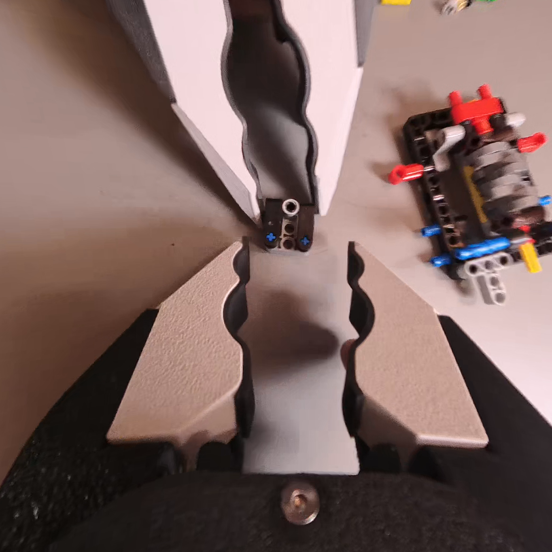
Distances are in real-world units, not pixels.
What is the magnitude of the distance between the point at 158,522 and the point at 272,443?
113 millimetres

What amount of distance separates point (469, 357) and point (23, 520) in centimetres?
9.0

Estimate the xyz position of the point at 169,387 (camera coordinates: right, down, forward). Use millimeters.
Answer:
(-23, 24, 74)

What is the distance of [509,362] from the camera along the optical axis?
0.509ft

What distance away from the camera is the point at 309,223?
0.15 metres

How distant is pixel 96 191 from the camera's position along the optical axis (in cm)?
17.3

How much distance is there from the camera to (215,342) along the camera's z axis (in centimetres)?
8.4

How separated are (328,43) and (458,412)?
0.12m

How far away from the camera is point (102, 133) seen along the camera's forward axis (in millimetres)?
177

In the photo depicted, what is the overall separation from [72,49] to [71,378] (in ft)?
0.56

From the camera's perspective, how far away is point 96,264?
16.7 centimetres

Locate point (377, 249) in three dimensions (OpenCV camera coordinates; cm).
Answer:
(5.4, -1.4, 16.6)

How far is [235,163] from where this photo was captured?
0.14 meters

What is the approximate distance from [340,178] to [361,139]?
2.6cm

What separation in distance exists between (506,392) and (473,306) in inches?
4.21

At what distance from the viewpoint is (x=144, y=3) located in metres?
0.11

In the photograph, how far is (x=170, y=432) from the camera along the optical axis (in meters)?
0.07

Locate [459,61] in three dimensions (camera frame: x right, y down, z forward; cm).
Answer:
(10.8, -12.5, 18.0)
